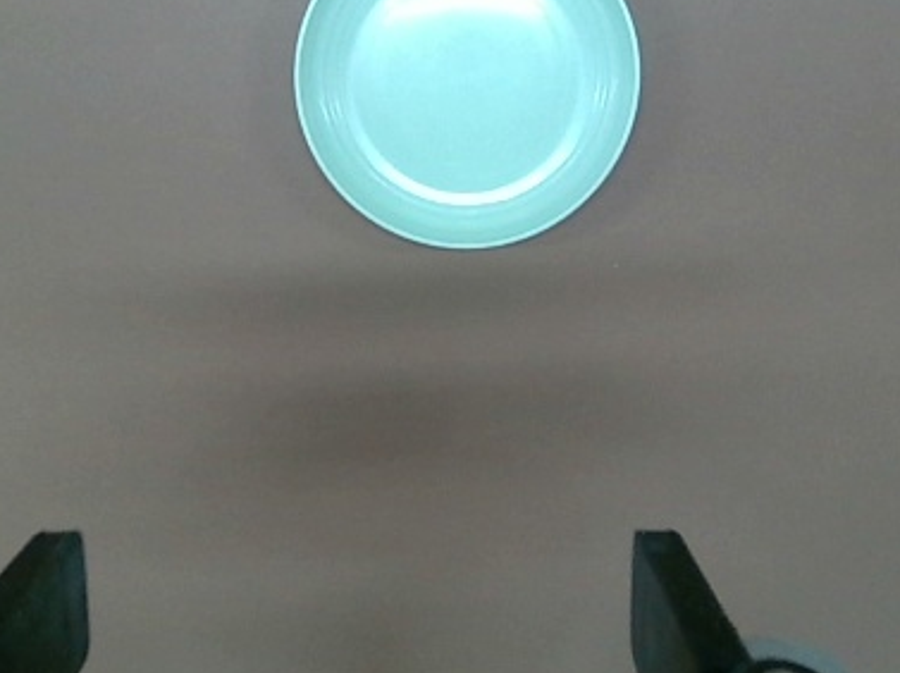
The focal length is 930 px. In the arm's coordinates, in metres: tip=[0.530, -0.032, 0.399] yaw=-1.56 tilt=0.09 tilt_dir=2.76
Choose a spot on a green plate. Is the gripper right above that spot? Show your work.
Green plate: at (469, 58)
Going straight down, the gripper lands at: (427, 189)
Error right in the image ~ 0.026 m
Error up in the image ~ 0.078 m
Image right, in the arm's axes = (cos(yaw), sin(yaw)) = (cos(-1.56), sin(-1.56)) = (0.011, -1.000)
Image up, in the arm's axes = (-sin(yaw), cos(yaw)) = (1.000, 0.011)
Move = error right * image right + error up * image up = 0.026 * (0.011, -1.000) + 0.078 * (1.000, 0.011) = (0.078, -0.025) m
Goal = tip + move = (0.530, -0.032) + (0.078, -0.025) = (0.608, -0.057) m
Distance to move = sqrt(0.078**2 + (-0.025)**2) = 0.082 m
Lined up (within 0.02 m)? 0.082 >= 0.02, so no
